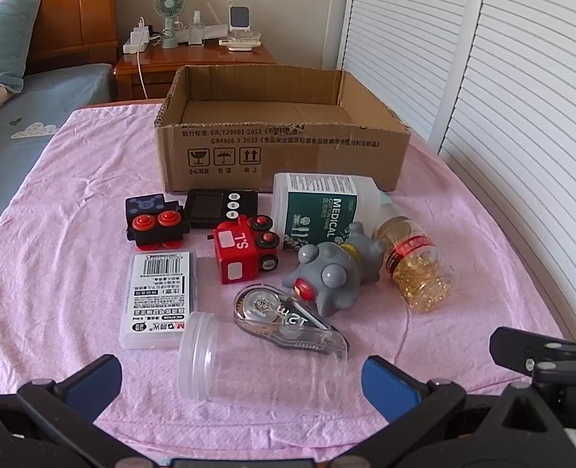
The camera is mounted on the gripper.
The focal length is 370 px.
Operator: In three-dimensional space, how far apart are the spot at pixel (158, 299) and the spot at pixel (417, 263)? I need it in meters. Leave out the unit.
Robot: 0.195
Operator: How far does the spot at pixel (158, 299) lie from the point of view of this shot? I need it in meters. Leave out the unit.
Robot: 0.248
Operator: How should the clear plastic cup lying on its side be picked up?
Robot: Grip it gently around its sides, since thin plastic can be crushed and it may roll.
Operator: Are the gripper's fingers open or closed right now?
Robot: Open, spread wide apart
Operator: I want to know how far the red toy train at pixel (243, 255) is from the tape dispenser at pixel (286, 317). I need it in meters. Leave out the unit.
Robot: 0.056
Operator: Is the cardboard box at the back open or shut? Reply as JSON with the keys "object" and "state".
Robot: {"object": "cardboard box", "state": "open"}
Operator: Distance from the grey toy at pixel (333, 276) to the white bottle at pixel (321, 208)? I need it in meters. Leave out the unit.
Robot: 0.059
